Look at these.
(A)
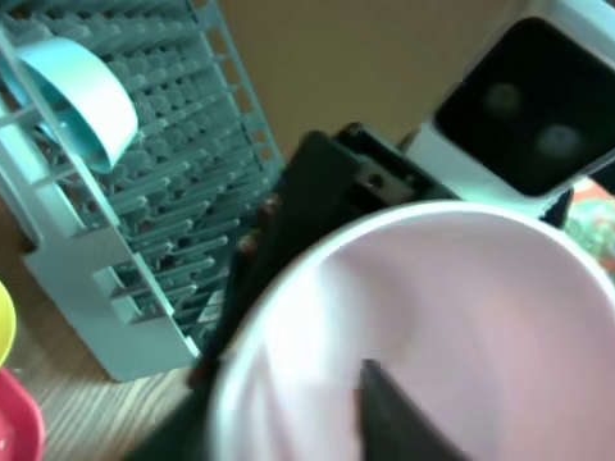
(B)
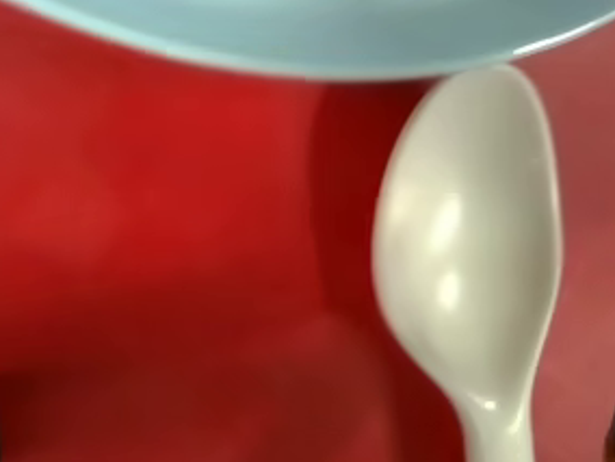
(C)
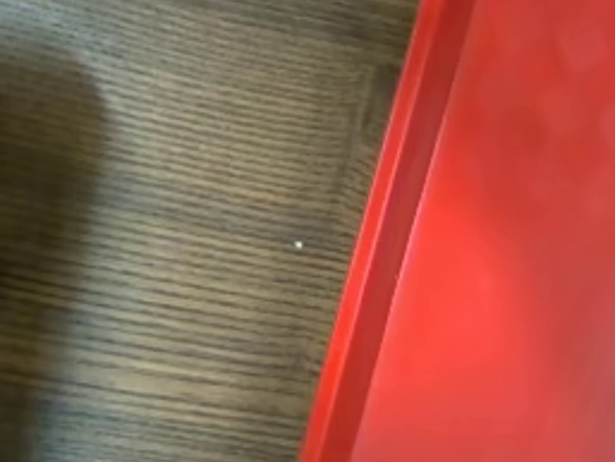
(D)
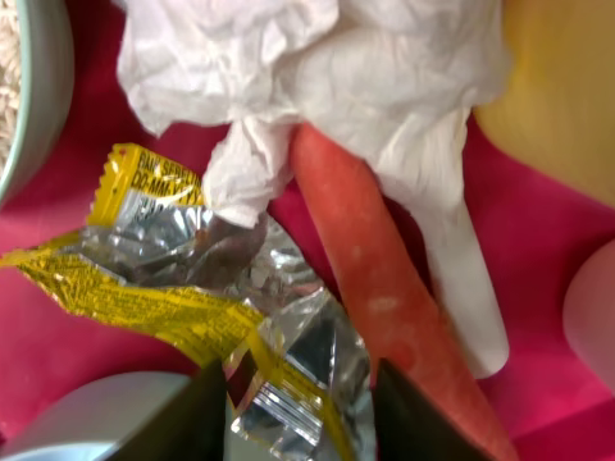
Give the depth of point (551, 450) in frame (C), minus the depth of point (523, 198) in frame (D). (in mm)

64 millimetres.

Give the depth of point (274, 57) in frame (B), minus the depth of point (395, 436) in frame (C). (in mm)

-119 millimetres.

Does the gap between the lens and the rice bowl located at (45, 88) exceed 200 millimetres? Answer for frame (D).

No.

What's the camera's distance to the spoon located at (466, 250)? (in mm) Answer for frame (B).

108 millimetres.

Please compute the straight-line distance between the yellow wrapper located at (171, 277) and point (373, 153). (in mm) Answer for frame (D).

60 millimetres.

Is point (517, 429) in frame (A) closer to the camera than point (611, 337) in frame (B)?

Yes.

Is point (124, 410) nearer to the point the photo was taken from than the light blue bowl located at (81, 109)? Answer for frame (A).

No.

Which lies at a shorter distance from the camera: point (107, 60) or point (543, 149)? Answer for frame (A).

Point (543, 149).

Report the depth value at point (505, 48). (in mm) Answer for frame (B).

90 millimetres.

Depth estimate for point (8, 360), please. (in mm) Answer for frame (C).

196 millimetres.

